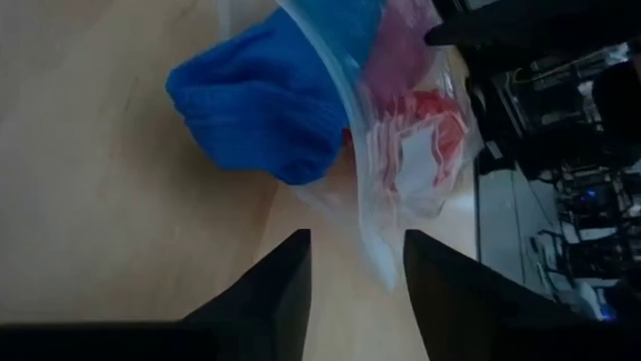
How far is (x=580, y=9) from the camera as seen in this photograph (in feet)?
0.465

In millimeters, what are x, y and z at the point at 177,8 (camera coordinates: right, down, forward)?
(-56, -67, 140)

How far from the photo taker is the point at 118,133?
112mm

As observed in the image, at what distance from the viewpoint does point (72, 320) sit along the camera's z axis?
92 mm

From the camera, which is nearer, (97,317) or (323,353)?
(97,317)

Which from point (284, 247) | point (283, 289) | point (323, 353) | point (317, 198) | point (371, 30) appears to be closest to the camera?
point (283, 289)

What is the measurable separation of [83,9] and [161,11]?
1.10 inches

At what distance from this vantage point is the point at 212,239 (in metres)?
0.128

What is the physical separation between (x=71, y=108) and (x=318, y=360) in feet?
0.431

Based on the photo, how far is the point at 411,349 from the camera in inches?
8.41

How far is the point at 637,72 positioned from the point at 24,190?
0.788ft

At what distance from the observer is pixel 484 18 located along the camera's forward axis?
151 millimetres

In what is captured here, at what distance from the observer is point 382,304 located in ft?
0.661

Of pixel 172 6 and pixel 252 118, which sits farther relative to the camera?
pixel 172 6

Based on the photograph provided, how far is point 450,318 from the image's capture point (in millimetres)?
73

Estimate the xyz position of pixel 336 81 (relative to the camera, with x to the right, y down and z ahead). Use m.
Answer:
(0.005, -0.031, 0.113)

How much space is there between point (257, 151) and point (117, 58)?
56 millimetres
